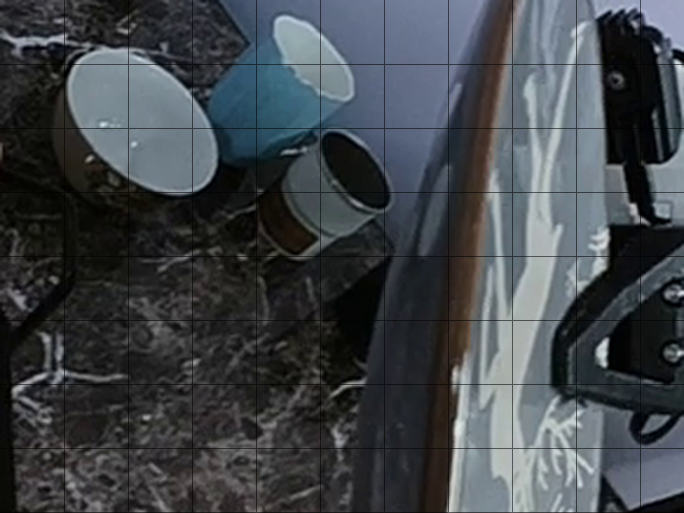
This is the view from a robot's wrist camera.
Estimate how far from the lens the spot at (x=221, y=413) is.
Roughly 50 centimeters
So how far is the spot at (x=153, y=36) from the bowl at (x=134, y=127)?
Roughly 17 centimeters
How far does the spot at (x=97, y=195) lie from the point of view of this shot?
Roughly 48 centimeters
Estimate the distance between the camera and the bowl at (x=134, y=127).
Roughly 53 centimeters
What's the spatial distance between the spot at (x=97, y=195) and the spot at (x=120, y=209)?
Roughly 5 centimeters
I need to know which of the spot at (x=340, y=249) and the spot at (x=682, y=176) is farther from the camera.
The spot at (x=340, y=249)
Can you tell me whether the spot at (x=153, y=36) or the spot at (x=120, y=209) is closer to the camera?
The spot at (x=120, y=209)
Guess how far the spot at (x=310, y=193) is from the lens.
Roughly 59 centimeters
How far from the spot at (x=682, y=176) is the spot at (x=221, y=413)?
Roughly 33 centimeters
